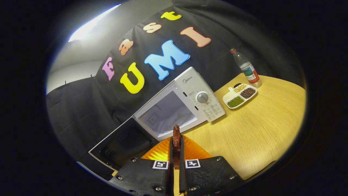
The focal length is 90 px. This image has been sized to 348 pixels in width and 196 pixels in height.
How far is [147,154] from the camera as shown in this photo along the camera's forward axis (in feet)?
0.259

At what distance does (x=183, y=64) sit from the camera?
0.671 meters

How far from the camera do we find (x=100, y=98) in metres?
0.908

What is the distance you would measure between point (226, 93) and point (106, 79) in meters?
1.381

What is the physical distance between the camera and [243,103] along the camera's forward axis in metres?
0.268

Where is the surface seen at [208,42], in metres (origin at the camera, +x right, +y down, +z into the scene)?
(0.272, -0.571, 0.552)

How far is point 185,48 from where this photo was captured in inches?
24.45

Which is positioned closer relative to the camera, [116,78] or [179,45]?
[179,45]

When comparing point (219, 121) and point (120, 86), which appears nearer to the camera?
point (219, 121)

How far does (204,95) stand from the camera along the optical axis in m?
0.278

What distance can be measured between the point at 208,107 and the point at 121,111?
41.13 inches

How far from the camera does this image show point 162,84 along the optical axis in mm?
769

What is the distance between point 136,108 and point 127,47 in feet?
2.753

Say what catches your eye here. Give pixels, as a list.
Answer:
- open microwave (187, 105)

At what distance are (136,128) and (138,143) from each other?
8.6cm

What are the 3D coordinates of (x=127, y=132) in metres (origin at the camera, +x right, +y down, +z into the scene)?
(-0.222, 0.162, 0.338)

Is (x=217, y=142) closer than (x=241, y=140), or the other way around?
(x=241, y=140)

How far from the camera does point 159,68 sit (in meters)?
0.730
